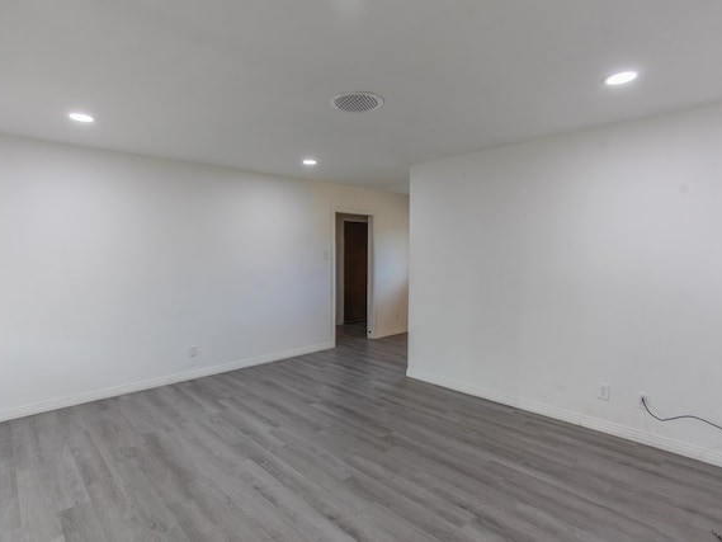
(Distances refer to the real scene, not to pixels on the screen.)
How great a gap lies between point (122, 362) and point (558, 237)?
14.3 feet

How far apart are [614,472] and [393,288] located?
426 cm

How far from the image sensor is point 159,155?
3.84 m

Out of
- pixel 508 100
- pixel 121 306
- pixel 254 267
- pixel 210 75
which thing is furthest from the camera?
pixel 254 267

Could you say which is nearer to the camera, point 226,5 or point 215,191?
point 226,5

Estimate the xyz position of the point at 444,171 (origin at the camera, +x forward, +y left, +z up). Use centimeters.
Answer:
(402, -90, 106)

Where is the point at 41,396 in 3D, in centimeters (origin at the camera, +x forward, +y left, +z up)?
(331, 289, -113)

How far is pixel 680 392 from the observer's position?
2.72 m

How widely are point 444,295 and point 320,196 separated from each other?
7.86 ft

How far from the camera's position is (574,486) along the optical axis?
7.59ft

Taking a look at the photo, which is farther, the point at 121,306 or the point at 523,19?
the point at 121,306

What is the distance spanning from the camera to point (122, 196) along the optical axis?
372cm

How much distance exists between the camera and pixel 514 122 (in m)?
2.91

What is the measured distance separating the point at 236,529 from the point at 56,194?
129 inches

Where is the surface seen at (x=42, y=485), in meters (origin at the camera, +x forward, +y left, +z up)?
(2.26, 1.96, -1.32)

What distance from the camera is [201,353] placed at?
14.1 ft

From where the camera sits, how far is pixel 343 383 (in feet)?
13.4

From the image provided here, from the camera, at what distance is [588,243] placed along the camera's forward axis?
311cm

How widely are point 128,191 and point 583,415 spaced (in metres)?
4.72

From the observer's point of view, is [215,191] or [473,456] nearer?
[473,456]

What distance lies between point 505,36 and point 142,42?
5.70 feet

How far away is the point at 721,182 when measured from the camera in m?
2.57

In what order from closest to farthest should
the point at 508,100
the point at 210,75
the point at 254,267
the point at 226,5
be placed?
the point at 226,5 < the point at 210,75 < the point at 508,100 < the point at 254,267
